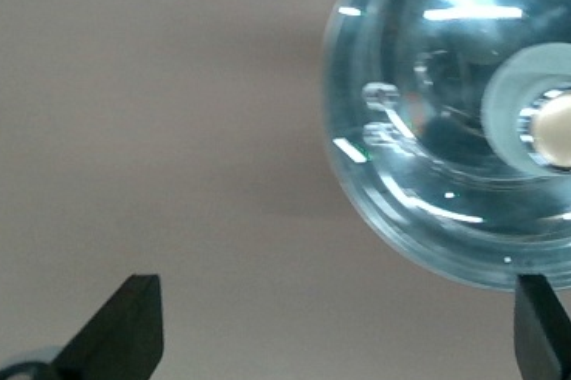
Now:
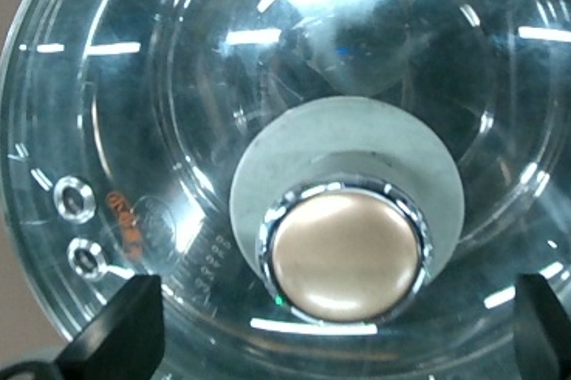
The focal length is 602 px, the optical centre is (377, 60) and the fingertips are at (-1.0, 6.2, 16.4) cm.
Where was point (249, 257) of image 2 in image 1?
[503, 135]
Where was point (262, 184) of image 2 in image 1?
[510, 91]
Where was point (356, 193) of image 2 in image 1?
out of view
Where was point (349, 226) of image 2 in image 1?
out of view
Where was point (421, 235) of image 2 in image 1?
out of view
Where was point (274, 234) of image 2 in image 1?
[534, 113]
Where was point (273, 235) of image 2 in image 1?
[533, 114]
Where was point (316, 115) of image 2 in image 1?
[542, 51]
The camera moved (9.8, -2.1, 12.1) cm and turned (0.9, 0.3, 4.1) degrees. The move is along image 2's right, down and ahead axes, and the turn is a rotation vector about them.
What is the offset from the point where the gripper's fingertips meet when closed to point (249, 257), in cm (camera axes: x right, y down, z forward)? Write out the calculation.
In image 1: (503, 135)
Lens distortion: small
With the camera's turn undone = (503, 135) rotated by (-0.9, -0.3, -4.1) degrees = (505, 135)
Disparity in x = 505 - 249 = 256 px
Pixels from centre = 505 - 377 = 128 px
Depth = (focal length * move right - pixels from centre * move ahead) / disparity = (602 * 9.8 - 128 * 12.1) / 256 = (5899.6 - 1548.8) / 256 = 4350.8 / 256 = 17.0 cm
Right of the camera = (x - centre x) * depth / focal length = (249 - 377) * 17.0 / 602 = -3.6 cm
Down from the camera = (y - centre y) * depth / focal length = (257 - 60) * 17.0 / 602 = 5.6 cm
Offset = (right, down, depth) - fingertips = (-3.6, 5.6, 17.0) - (-1.0, 6.2, 16.4) = (-2.6, -0.6, 0.6) cm
Would the fingertips close on that exact spot? maybe
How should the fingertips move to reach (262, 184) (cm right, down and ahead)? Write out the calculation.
In image 1: (510, 91)
Lens distortion: small
With the camera's turn undone = (510, 91) rotated by (-0.9, -0.3, -4.1) degrees = (509, 91)
Disparity in x = 509 - 262 = 247 px
Pixels from centre = 509 - 377 = 132 px
Depth = (focal length * move right - pixels from centre * move ahead) / disparity = (602 * 9.8 - 132 * 12.1) / 247 = (5899.6 - 1597.2) / 247 = 4302.4 / 247 = 17.4 cm
Right of the camera = (x - centre x) * depth / focal length = (262 - 377) * 17.4 / 602 = -3.3 cm
Down from the camera = (y - centre y) * depth / focal length = (184 - 60) * 17.4 / 602 = 3.6 cm
Offset = (right, down, depth) - fingertips = (-3.3, 3.6, 17.4) - (-1.0, 6.2, 16.4) = (-2.3, -2.6, 1.0) cm
Would the fingertips close on that exact spot? no
